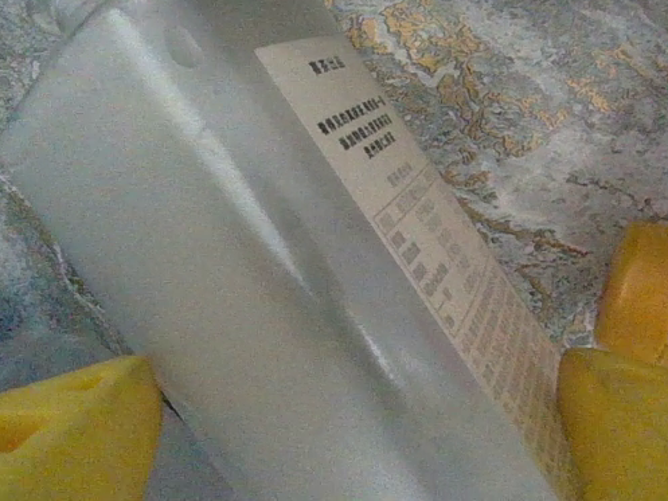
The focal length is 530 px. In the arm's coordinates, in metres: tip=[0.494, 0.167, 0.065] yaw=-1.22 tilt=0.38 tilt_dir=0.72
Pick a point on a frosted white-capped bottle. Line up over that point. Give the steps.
Frosted white-capped bottle: at (258, 259)
Where the gripper would land: (359, 377)
Gap right in the picture ≈ -0.011 m
Gap up in the picture ≈ 0.026 m
Picture right, in the arm's axes = (cos(yaw), sin(yaw)) = (cos(-1.22), sin(-1.22)) = (0.344, -0.939)
Picture up, in the arm's axes = (-sin(yaw), cos(yaw)) = (0.939, 0.344)
Move = gap right × picture right + gap up × picture up = -0.011 × (0.344, -0.939) + 0.026 × (0.939, 0.344) = (0.021, 0.019) m
Target = tip + move = (0.494, 0.167) + (0.021, 0.019) = (0.515, 0.186) m
Length of the move = √(0.021² + 0.019²) = 0.028 m
Lined up to begin with (within 0.02 m)? 0.028 ≥ 0.02, so no
